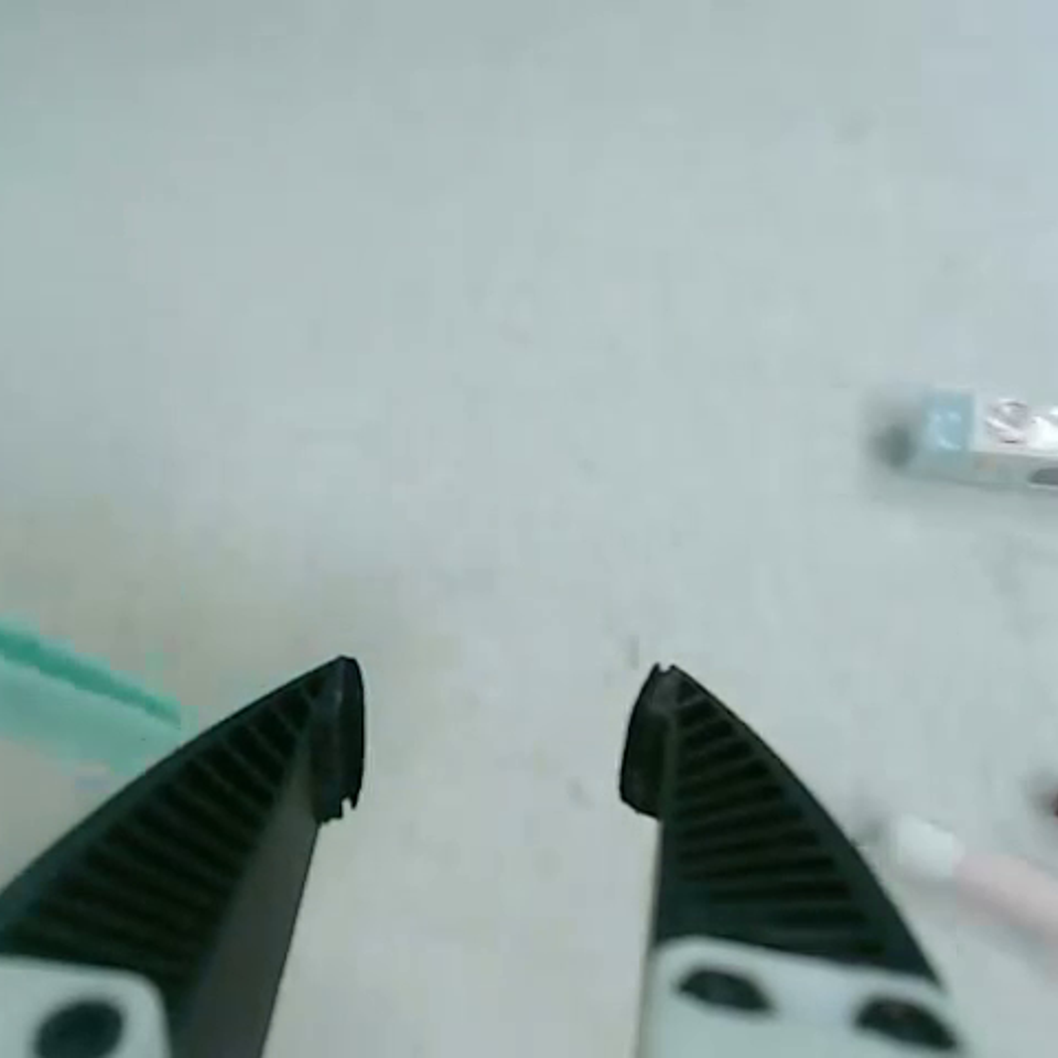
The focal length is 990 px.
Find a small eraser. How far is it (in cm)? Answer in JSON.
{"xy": [1006, 433], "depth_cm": 21.3}
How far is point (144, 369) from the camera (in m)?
0.276
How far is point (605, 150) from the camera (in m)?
0.273
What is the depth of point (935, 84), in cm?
26.2
